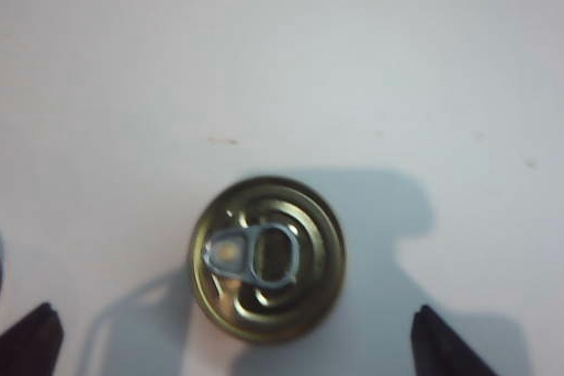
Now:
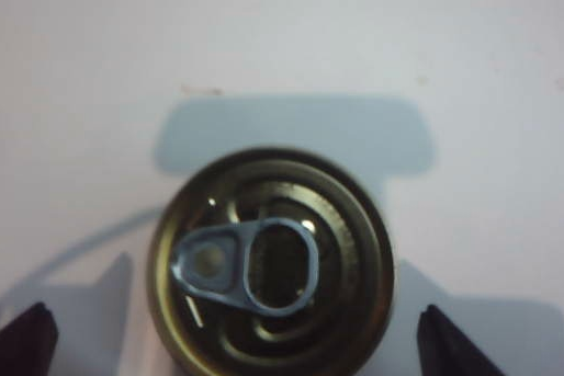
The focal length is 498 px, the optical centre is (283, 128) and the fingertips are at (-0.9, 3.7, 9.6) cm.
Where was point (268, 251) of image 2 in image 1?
[266, 246]
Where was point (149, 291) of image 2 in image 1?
[189, 270]
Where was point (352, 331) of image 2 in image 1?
[319, 298]
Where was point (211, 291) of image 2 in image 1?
[228, 271]
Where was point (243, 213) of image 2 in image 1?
[249, 220]
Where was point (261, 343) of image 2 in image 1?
[261, 306]
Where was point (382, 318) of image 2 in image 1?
[338, 289]
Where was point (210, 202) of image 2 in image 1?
[227, 213]
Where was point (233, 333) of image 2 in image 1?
[243, 300]
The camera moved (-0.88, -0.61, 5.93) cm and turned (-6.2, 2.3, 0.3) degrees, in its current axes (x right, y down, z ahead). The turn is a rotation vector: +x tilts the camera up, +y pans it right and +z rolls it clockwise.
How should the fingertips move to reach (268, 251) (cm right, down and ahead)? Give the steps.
In image 1: (266, 246)
Lens distortion: small
Without the rotation = (266, 246) rotated by (6.2, -2.3, -0.3) degrees = (247, 191)
Shift in y = 191 - 251 = -60 px
Pixels from centre = 191 - 128 = 63 px
Depth = (focal length × move down - pixels from centre × move ahead) / shift = (498 × (-0.61) - 63 × 5.93) / (-60) = (-303.78 - 373.59) / (-60) = -677.37 / (-60) = 11.3 cm
Right of the camera = (x - centre x) × depth / focal length = (268 - 283) × 11.3 / 498 = -0.3 cm
Down from the camera = (y - centre y) × depth / focal length = (251 - 128) × 11.3 / 498 = 2.8 cm
From the fingertips = (right, down, depth) - fingertips = (-0.3, 2.8, 11.3) - (-0.9, 3.7, 9.6) = (0.6, -0.9, 1.7) cm
Between the fingers? no
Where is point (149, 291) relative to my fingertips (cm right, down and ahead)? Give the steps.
In image 1: (189, 270)
Lens distortion: small
Without the rotation = (189, 270) rotated by (6.2, -2.3, -0.3) degrees = (171, 215)
Shift in y = 215 - 291 = -76 px
Pixels from centre = 215 - 128 = 87 px
Depth = (focal length × move down - pixels from centre × move ahead) / shift = (498 × (-0.61) - 87 × 5.93) / (-76) = (-303.78 - 515.91) / (-76) = -819.69 / (-76) = 10.8 cm
Right of the camera = (x - centre x) × depth / focal length = (149 - 283) × 10.8 / 498 = -2.9 cm
Down from the camera = (y - centre y) × depth / focal length = (291 - 128) × 10.8 / 498 = 3.5 cm
From the fingertips = (right, down, depth) - fingertips = (-2.9, 3.5, 10.8) - (-0.9, 3.7, 9.6) = (-2.0, -0.2, 1.2) cm
Between the fingers? maybe
